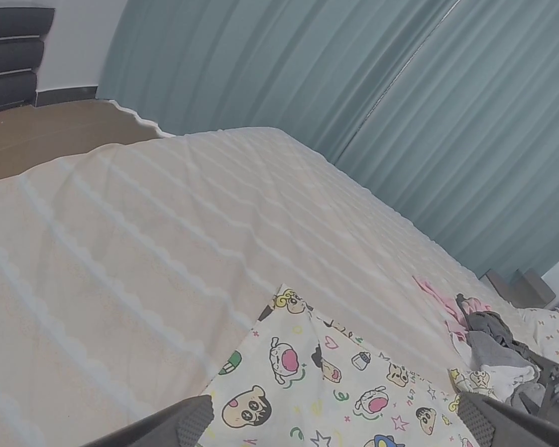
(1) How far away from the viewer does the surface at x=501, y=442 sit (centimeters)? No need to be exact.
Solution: 4cm
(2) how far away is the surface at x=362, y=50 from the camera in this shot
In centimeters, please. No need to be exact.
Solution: 116cm
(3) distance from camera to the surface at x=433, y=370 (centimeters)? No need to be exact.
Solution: 36cm
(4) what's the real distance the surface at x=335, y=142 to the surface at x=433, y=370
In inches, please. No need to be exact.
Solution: 49in
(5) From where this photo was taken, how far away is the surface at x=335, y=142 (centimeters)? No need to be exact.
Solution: 138cm
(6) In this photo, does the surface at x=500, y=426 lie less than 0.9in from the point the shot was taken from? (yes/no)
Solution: No
